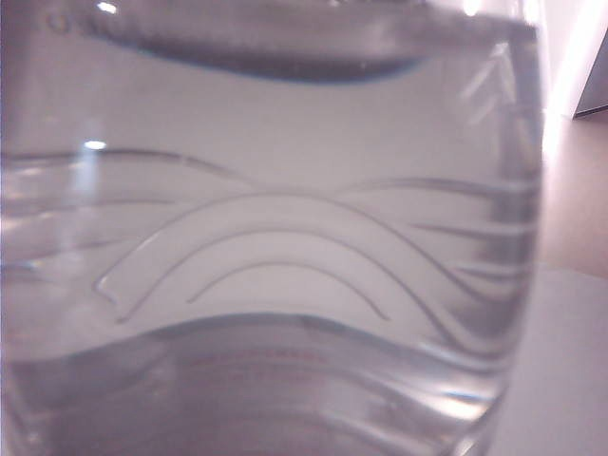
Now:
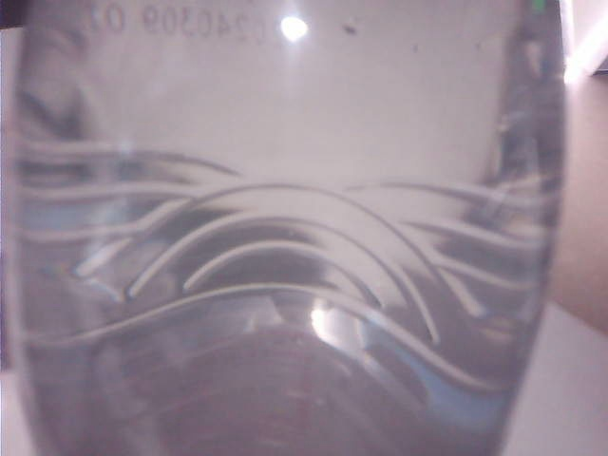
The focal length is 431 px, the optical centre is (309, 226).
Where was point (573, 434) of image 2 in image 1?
[558, 367]
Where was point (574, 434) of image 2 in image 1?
[559, 367]
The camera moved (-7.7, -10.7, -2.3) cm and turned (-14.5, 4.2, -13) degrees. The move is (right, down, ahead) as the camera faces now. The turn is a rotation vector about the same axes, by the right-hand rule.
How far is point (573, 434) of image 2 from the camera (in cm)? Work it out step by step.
In image 1: (558, 367)
Lens distortion: small
With the camera's turn undone = (558, 367) rotated by (14.5, -4.2, 13) degrees = (482, 295)
Parallax in y = 295 − 434 = -139 px
Pixels from centre = 295 − 226 = 69 px
Depth = (focal length × move down − pixels from centre × move ahead) / parallax = (431 × (-10.7) − 69 × (-2.3)) / (-139) = (-4611.7 − (-158.7)) / (-139) = -4453 / (-139) = 32.0 cm
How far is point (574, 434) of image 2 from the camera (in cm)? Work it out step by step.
In image 1: (559, 367)
Lens distortion: small
With the camera's turn undone = (559, 367) rotated by (14.5, -4.2, 13) degrees = (483, 295)
Parallax in y = 295 − 434 = -139 px
Pixels from centre = 295 − 226 = 69 px
Depth = (focal length × move down − pixels from centre × move ahead) / parallax = (431 × (-10.7) − 69 × (-2.3)) / (-139) = (-4611.7 − (-158.7)) / (-139) = -4453 / (-139) = 32.0 cm
